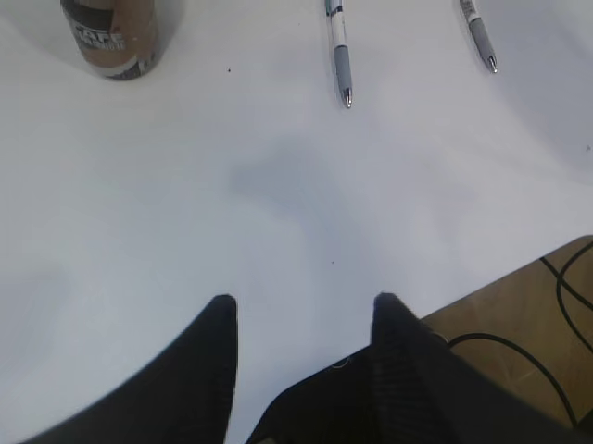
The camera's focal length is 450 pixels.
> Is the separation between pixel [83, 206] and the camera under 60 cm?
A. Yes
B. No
A
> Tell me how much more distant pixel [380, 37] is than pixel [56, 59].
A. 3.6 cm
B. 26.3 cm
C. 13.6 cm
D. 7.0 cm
D
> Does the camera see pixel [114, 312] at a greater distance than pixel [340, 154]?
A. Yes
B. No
B
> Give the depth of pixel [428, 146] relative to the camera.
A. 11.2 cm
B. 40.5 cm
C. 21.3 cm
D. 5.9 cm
B
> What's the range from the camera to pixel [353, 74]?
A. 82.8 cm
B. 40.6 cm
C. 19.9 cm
B
